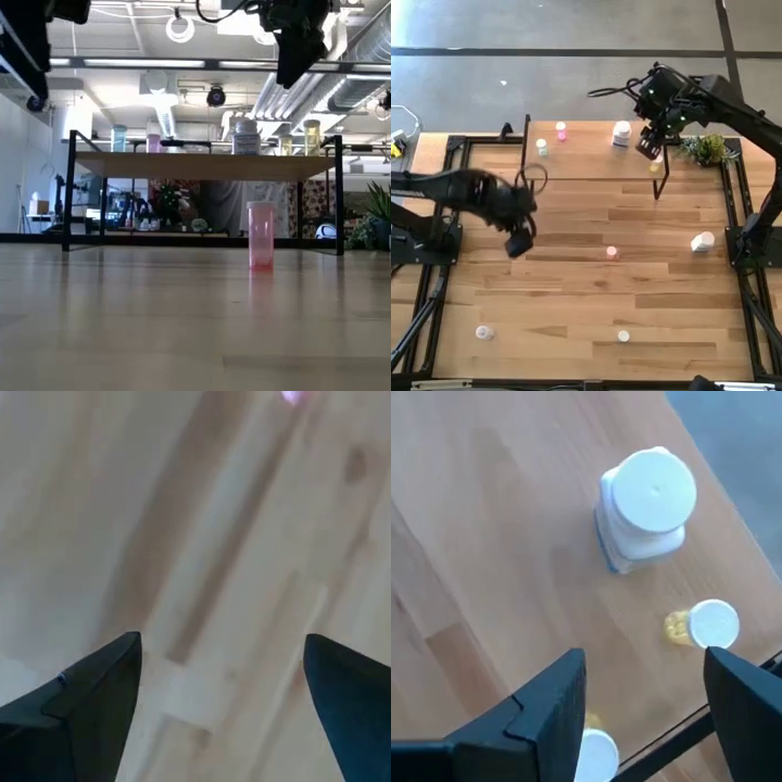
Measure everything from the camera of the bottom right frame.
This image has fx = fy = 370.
In the eye-in-hand camera, the up/down gap between the gripper's aim and the upright white bottle near 645,506 is 3.6 centimetres up.
